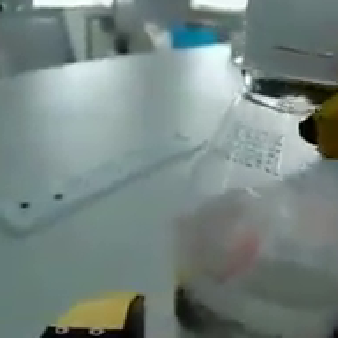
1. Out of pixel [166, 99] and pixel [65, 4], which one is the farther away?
Seen from the camera, of pixel [166, 99] and pixel [65, 4] the further one is pixel [65, 4].
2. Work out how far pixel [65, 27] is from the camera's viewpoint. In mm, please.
Measured from the camera, pixel [65, 27] is 1539 mm away.
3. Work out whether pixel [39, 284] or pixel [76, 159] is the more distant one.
Of pixel [39, 284] and pixel [76, 159], the more distant from the viewpoint is pixel [76, 159].
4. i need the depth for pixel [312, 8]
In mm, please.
The range from the camera to pixel [312, 8] is 68 mm.
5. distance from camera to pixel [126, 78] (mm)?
The depth of pixel [126, 78] is 817 mm.
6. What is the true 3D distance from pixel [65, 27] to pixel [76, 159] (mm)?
The actual distance between pixel [65, 27] and pixel [76, 159] is close to 1322 mm.
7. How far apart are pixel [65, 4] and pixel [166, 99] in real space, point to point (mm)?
The straight-line distance between pixel [65, 4] and pixel [166, 99] is 3552 mm.
